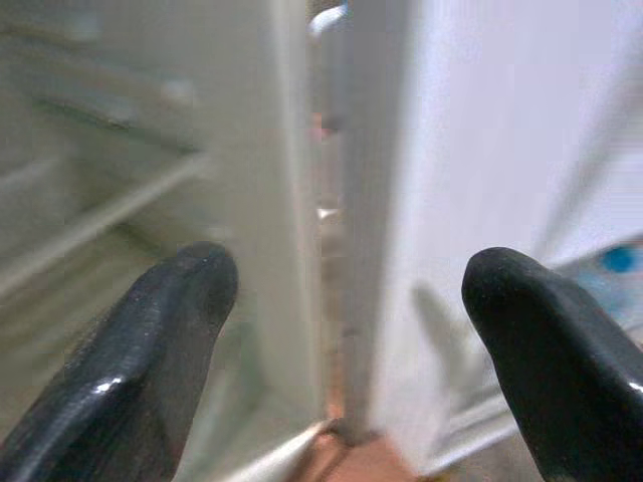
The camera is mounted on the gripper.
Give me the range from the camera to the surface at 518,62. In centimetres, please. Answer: 19.1 centimetres
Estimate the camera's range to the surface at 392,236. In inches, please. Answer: 11.7 inches
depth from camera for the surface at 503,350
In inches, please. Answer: 3.4 inches
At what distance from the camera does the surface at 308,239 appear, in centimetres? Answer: 34.4 centimetres
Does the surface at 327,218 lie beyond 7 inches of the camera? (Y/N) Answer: Y
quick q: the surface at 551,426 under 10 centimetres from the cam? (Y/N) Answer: Y
